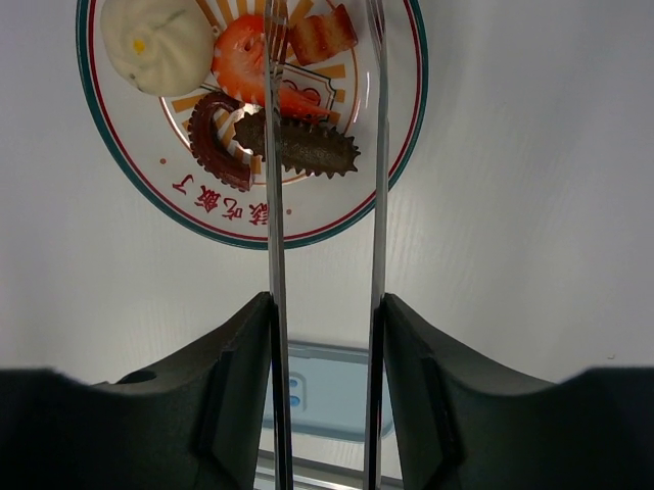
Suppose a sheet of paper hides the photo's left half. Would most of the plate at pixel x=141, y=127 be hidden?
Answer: yes
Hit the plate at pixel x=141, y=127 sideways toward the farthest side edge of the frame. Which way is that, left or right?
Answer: right
